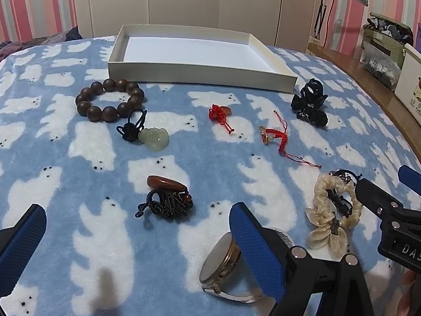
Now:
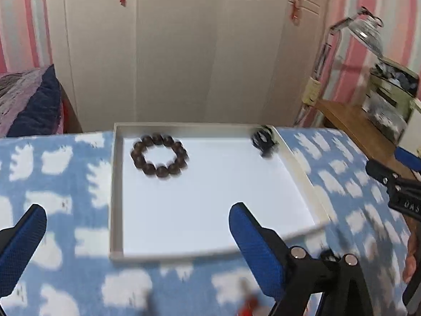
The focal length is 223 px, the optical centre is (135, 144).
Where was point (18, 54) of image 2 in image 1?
[43, 23]
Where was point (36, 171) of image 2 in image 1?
[62, 52]
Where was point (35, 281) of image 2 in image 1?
[50, 94]
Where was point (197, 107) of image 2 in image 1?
hidden
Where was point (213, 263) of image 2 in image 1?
[190, 85]
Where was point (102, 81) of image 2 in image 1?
hidden
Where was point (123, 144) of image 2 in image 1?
[128, 40]
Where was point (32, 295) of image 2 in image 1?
[45, 100]
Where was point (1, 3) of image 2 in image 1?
out of view
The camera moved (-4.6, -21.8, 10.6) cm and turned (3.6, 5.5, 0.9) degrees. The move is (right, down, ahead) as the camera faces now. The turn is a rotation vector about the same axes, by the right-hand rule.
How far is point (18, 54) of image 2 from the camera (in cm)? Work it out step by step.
Match in image 1: (43, 23)
Lens distortion: too large to triangulate
Depth by eye ≈ 142.1 cm
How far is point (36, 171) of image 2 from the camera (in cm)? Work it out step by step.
Match in image 1: (62, 52)
Lens distortion: too large to triangulate
Depth by eye ≈ 33.7 cm
